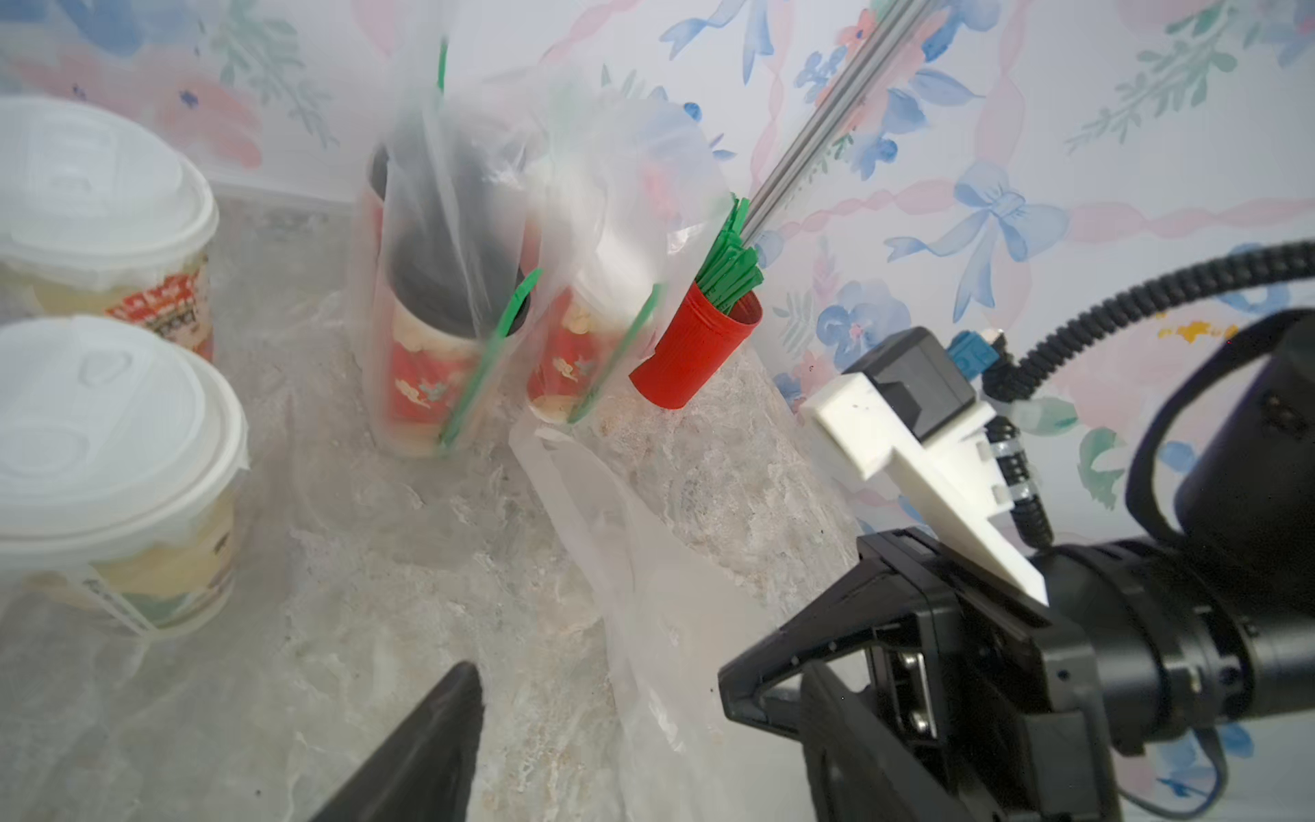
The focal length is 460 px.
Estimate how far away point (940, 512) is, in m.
0.160
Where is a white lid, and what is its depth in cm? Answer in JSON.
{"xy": [107, 203], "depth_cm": 20.1}
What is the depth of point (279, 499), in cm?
33.2
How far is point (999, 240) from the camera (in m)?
0.592
